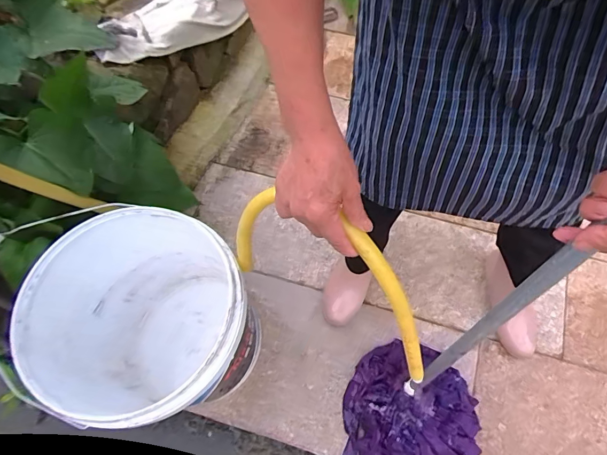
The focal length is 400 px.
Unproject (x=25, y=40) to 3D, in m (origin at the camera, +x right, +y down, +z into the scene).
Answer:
(-0.448, -0.303, 0.677)

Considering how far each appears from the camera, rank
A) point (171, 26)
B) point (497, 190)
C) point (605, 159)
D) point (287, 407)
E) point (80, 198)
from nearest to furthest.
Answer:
point (605, 159) → point (497, 190) → point (80, 198) → point (287, 407) → point (171, 26)

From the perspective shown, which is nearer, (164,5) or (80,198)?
(80,198)

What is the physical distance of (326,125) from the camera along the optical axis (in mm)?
348

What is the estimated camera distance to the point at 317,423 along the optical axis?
807mm

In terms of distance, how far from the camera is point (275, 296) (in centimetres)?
92.4

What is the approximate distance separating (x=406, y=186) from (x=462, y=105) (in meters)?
0.18

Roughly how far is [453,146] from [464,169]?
0.04m

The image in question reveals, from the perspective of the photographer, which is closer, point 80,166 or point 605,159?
point 605,159

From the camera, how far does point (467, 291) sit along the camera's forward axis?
2.906ft

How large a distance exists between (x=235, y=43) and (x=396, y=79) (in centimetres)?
78.8

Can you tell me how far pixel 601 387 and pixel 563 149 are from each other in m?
0.62

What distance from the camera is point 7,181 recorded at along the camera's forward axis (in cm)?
61.5

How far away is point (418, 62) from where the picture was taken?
423mm

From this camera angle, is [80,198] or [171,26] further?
[171,26]

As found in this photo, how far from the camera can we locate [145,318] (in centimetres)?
87.8

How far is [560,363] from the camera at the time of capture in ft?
2.66

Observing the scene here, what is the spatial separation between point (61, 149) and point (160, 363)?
45.5 centimetres

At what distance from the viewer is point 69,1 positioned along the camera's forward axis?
96.0 centimetres

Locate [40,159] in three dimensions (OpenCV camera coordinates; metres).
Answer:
(-0.398, -0.104, 0.636)

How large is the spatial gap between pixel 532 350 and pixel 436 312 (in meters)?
0.20

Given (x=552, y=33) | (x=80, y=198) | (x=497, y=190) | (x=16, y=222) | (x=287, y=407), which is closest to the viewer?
(x=552, y=33)

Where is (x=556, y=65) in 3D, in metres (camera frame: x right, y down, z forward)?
(0.252, -0.161, 0.380)
